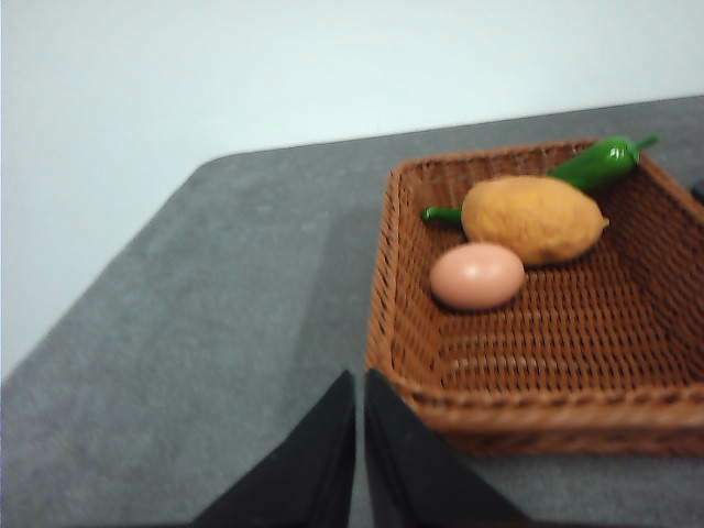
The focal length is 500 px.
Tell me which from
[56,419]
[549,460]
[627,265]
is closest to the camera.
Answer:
[549,460]

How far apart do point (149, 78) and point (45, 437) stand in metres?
0.530

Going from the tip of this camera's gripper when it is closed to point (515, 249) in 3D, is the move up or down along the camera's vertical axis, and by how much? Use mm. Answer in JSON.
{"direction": "up", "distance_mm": 40}

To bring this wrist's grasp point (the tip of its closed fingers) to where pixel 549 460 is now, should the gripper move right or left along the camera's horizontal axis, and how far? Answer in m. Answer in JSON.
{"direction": "right", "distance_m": 0.090}

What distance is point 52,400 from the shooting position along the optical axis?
327 mm

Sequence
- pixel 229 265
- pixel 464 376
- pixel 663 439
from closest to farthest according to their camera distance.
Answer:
pixel 663 439
pixel 464 376
pixel 229 265

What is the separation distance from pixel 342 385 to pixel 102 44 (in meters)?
0.716

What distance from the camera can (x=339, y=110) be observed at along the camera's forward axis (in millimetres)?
696

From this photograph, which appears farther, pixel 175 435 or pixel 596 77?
pixel 596 77

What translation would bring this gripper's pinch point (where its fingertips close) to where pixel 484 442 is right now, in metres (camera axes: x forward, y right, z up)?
(0.107, 0.056, -0.052)

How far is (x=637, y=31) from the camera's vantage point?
0.640 meters

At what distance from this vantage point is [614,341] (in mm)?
288

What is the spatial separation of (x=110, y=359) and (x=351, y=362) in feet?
0.577

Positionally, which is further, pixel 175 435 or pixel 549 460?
pixel 175 435

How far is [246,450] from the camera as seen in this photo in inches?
10.70

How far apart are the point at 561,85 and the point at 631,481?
58.3cm

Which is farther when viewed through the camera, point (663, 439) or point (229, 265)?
point (229, 265)

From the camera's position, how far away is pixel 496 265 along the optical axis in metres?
0.308

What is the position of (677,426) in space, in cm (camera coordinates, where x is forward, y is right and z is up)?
(18.4, 11.6, -6.0)

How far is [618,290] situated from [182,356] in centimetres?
29.5

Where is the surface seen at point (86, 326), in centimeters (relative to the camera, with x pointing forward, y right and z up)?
(39.8, -21.7, -4.9)

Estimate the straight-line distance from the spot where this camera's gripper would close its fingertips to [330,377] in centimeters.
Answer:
19.2

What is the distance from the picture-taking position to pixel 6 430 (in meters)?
0.310

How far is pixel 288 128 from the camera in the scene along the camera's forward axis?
0.709m

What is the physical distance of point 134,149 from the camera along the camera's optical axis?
0.727 meters

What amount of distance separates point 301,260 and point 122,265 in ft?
0.588

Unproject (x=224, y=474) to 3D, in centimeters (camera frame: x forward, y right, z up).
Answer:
(26.0, -7.0, -10.9)
